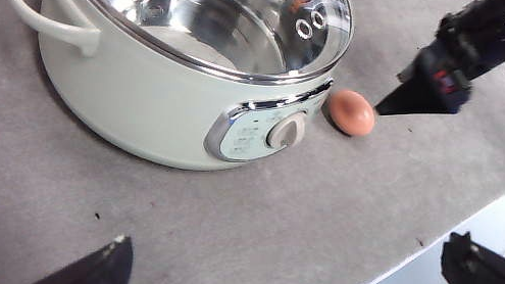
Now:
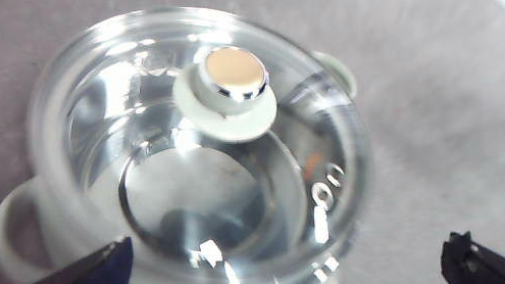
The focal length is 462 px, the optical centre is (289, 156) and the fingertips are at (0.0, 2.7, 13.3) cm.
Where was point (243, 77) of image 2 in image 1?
out of view
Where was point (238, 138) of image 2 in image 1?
out of view
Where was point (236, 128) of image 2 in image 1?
out of view
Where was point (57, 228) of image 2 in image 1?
out of view
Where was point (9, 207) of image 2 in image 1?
out of view
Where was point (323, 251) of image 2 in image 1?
[299, 81]
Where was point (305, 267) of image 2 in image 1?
[279, 88]
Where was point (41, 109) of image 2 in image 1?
out of view
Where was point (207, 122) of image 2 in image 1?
out of view
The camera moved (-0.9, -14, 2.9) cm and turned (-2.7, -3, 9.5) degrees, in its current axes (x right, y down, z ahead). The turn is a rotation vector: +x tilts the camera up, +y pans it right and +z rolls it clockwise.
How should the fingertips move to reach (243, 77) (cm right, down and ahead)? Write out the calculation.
Same point in image 1: out of view, so can't triangulate
Depth by eye ~ 29.9 cm
Right of the camera = (x - centre x) * depth / focal length = (243 - 289) * 29.9 / 462 = -3.0 cm
Down from the camera = (y - centre y) * depth / focal length = (77 - 156) * 29.9 / 462 = -5.1 cm
From the fingertips = (right, down, depth) - fingertips = (-3.0, -5.1, 29.9) - (0.0, 2.7, 13.3) = (-3.0, -7.8, 16.6) cm
Is that point where the fingertips would close? no
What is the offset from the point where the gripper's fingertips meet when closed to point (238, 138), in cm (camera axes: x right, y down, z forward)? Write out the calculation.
Same point in image 1: out of view, so can't triangulate
Depth by eye ~ 30.9 cm
Right of the camera = (x - centre x) * depth / focal length = (238 - 289) * 30.9 / 462 = -3.4 cm
Down from the camera = (y - centre y) * depth / focal length = (138 - 156) * 30.9 / 462 = -1.2 cm
From the fingertips = (right, down, depth) - fingertips = (-3.4, -1.2, 30.9) - (0.0, 2.7, 13.3) = (-3.4, -3.9, 17.6) cm
Is that point where the fingertips would close? no
